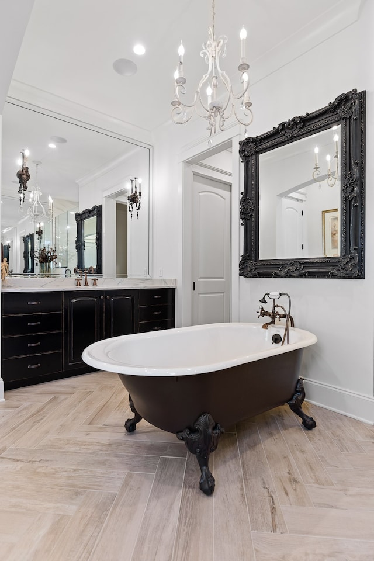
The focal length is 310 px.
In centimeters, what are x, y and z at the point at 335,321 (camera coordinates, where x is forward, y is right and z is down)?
(226, 110, 30)

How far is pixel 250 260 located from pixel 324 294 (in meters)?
0.74

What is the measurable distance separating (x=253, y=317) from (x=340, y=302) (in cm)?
82

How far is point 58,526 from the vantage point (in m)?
1.19

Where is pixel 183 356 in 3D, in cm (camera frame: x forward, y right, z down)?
(228, -3, 57)

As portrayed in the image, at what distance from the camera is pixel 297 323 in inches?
98.7

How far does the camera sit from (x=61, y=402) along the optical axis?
93.2 inches

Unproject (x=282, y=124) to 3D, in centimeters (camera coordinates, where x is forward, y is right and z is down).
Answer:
(253, 79, -129)

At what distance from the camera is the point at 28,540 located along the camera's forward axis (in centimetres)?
112

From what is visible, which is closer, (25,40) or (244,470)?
(244,470)

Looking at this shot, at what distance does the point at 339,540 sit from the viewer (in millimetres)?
1135

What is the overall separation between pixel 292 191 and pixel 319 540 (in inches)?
88.6

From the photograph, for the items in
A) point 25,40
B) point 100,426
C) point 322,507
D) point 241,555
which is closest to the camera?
point 241,555

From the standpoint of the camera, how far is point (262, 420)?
82.2 inches

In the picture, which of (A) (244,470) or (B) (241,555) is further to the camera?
(A) (244,470)

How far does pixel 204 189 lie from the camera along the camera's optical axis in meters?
3.87

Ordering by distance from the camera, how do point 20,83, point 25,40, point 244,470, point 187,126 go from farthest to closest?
point 187,126 → point 20,83 → point 25,40 → point 244,470

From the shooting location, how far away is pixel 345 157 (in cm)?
216

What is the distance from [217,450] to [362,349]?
3.98 feet

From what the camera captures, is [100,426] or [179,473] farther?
[100,426]

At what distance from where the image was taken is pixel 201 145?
3336mm

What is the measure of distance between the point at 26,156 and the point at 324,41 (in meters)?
2.77

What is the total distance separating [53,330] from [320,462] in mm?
2315
